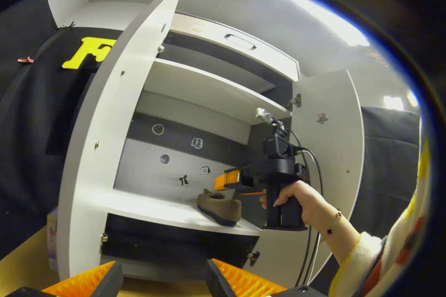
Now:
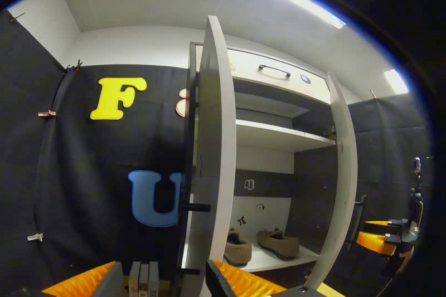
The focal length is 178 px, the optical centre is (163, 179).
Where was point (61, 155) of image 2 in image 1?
[24, 97]
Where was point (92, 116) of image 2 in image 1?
[64, 65]
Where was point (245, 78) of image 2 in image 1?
[212, 40]
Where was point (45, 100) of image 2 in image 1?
[30, 50]
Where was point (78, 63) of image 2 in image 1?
[71, 24]
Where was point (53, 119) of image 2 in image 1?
[29, 65]
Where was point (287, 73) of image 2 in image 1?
[253, 45]
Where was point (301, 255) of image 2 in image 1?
[242, 225]
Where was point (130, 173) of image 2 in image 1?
hidden
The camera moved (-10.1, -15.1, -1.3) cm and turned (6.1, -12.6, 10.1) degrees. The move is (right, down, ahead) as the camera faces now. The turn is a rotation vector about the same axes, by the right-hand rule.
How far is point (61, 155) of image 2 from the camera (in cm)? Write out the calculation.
In image 1: (24, 97)
Lens distortion: too large to triangulate
Estimated depth: about 84.3 cm
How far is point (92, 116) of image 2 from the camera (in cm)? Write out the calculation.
In image 1: (64, 65)
Lens distortion: too large to triangulate
Estimated depth: about 88.8 cm
